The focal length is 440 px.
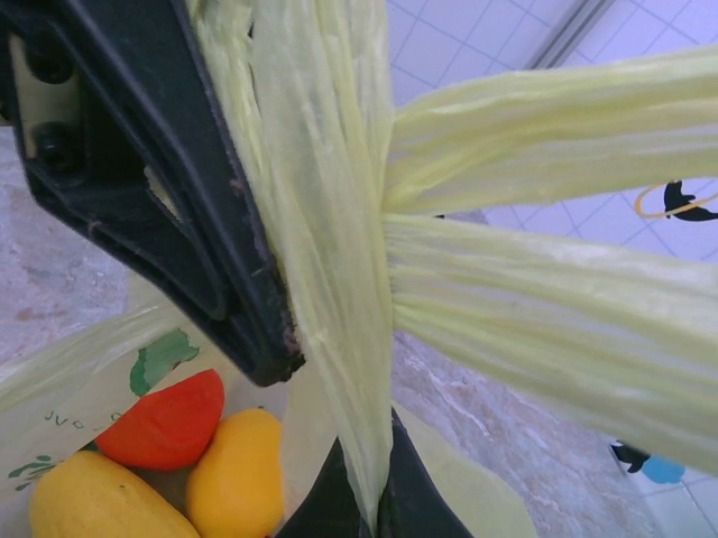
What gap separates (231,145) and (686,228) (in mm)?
637

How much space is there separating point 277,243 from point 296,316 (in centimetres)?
1.2

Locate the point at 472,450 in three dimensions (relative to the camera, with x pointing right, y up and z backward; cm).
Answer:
(10.7, -17.7, -42.8)

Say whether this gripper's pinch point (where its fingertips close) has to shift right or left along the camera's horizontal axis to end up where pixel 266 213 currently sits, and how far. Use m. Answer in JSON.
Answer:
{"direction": "left", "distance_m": 0.017}

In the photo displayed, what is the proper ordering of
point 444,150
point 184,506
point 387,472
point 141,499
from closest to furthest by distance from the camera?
1. point 387,472
2. point 444,150
3. point 141,499
4. point 184,506

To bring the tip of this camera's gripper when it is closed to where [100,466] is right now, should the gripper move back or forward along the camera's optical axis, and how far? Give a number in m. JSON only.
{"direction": "forward", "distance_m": 0.146}

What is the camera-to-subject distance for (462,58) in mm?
722

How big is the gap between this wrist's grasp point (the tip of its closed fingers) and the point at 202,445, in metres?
0.219

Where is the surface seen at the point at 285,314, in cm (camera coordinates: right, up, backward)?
(-1.2, -0.7, -7.0)

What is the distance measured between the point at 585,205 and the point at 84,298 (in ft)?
2.142

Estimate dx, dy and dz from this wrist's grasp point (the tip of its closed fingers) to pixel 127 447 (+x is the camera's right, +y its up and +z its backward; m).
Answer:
(-0.140, -0.070, -0.159)

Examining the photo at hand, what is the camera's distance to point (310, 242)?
0.070 meters

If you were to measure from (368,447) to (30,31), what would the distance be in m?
0.081

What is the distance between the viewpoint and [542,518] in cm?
41.6

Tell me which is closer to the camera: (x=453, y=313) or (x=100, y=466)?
(x=453, y=313)

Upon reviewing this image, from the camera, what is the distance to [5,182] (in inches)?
14.40

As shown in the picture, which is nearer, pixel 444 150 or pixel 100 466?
pixel 444 150

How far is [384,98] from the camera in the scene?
0.284 ft

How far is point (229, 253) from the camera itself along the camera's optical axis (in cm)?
6.4

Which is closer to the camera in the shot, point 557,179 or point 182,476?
point 557,179

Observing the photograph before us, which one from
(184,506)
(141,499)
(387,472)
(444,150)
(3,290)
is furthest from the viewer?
(3,290)

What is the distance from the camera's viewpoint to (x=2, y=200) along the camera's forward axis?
13.94 inches

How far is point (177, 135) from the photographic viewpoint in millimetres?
60

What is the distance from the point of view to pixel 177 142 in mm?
60

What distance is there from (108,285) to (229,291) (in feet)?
1.116

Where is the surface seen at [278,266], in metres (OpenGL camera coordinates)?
(-0.013, 0.001, -0.068)

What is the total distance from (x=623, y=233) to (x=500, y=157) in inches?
24.54
